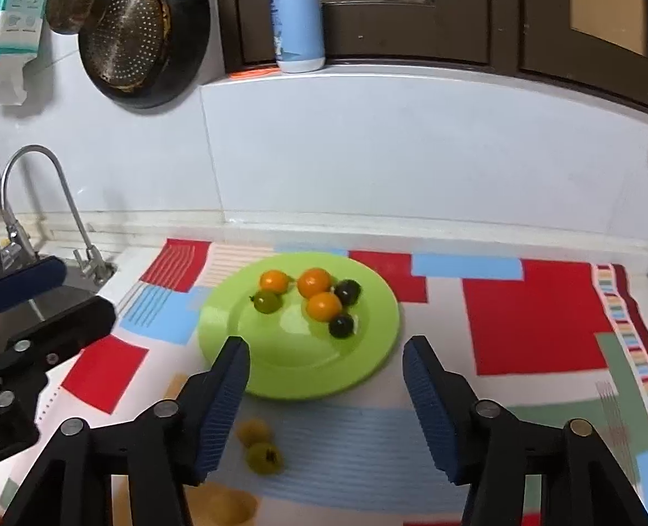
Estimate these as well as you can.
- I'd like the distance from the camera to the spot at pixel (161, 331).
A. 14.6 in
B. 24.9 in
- A
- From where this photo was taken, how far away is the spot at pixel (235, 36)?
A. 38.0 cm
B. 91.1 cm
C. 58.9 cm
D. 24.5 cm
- A
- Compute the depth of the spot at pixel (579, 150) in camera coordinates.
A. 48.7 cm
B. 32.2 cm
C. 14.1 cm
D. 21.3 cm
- B
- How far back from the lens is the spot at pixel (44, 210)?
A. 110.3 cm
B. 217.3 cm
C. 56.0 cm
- C
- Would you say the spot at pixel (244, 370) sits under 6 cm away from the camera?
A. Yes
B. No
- B
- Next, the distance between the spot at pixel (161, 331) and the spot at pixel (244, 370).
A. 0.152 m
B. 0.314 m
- B
